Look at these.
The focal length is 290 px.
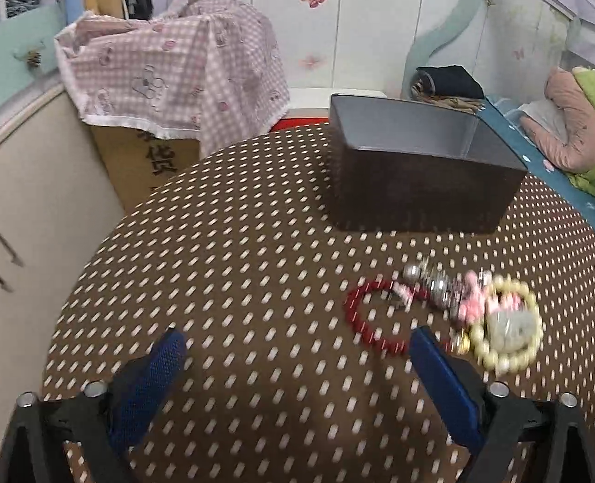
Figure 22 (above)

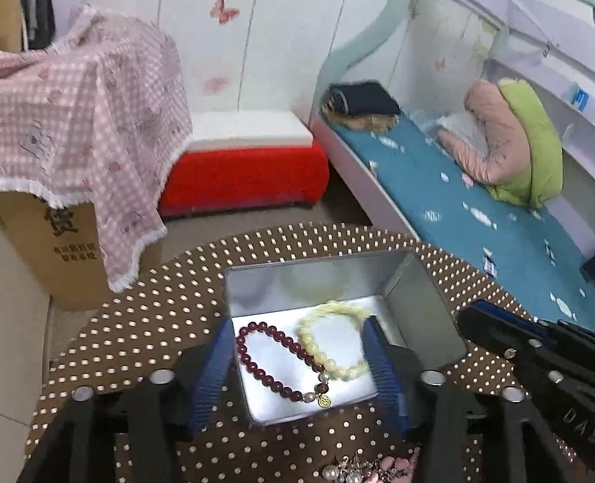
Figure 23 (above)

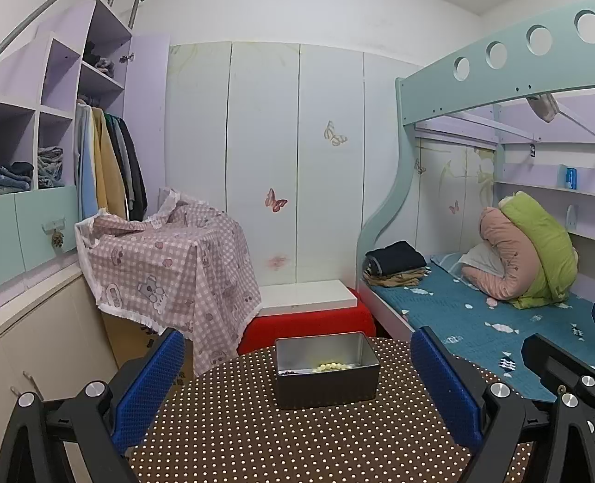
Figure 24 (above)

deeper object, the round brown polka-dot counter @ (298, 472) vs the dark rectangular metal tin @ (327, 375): The dark rectangular metal tin.
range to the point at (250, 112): 1.482 m.
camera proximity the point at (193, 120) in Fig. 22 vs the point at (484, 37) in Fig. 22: The point at (193, 120) in Fig. 22.
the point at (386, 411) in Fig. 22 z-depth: 0.122 m.
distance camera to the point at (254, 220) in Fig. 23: 1.313 m.
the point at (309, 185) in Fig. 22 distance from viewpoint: 0.240 m.
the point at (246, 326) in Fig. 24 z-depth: 1.286 m.
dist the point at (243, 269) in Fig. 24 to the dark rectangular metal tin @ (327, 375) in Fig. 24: 1.138 m.
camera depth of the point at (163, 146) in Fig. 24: 1.380 m.
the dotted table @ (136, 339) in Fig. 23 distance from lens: 0.190 m.
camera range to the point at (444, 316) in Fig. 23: 0.174 m.
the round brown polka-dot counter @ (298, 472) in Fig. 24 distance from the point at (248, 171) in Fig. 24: 1.485 m.
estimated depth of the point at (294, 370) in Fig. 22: 0.139 m.
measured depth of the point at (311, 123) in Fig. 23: 1.420 m.
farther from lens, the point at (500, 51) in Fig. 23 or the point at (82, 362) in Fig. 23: The point at (500, 51) in Fig. 23.
